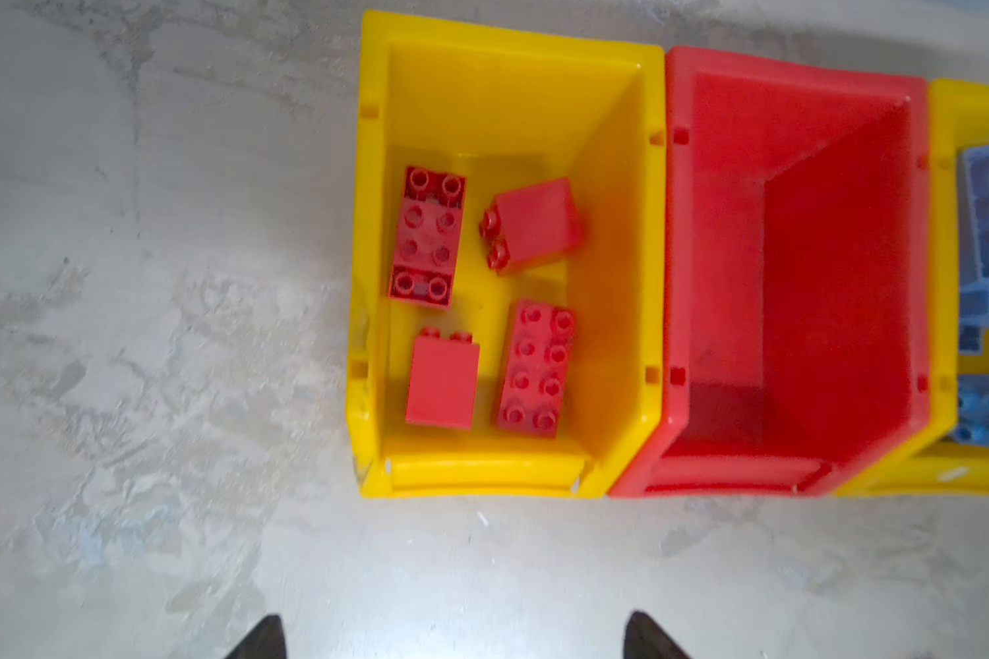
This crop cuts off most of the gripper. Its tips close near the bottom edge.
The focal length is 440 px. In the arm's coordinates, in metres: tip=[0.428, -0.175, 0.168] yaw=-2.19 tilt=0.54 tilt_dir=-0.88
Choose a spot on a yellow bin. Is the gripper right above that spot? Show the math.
Yellow bin: at (369, 271)
Going straight down, the gripper lands at: (418, 494)
Error right in the picture ≈ -0.021 m
Error up in the picture ≈ 0.090 m
Picture right, in the arm's axes = (cos(yaw), sin(yaw)) = (cos(-2.19), sin(-2.19)) = (-0.580, -0.814)
Picture up, in the arm's axes = (-sin(yaw), cos(yaw)) = (0.814, -0.580)
Move = error right × picture right + error up × picture up = -0.021 × (-0.580, -0.814) + 0.090 × (0.814, -0.580) = (0.085, -0.035) m
Goal = tip + move = (0.428, -0.175) + (0.085, -0.035) = (0.513, -0.210) m
Length of the move = √(0.085² + (-0.035)²) = 0.092 m
Lined up (within 0.02 m)? 0.092 ≥ 0.02, so no
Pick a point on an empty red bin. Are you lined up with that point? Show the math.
Empty red bin: at (729, 237)
Going straight down, the gripper lands at: (418, 494)
Error right in the picture ≈ 0.181 m
Error up in the picture ≈ 0.135 m
Picture right, in the arm's axes = (cos(yaw), sin(yaw)) = (cos(-2.19), sin(-2.19)) = (-0.580, -0.814)
Picture up, in the arm's axes = (-sin(yaw), cos(yaw)) = (0.814, -0.580)
Move = error right × picture right + error up × picture up = 0.181 × (-0.580, -0.814) + 0.135 × (0.814, -0.580) = (0.005, -0.226) m
Goal = tip + move = (0.428, -0.175) + (0.005, -0.226) = (0.433, -0.401) m
Length of the move = √(0.005² + (-0.226)²) = 0.226 m
Lined up (within 0.02 m)? 0.226 ≥ 0.02, so no
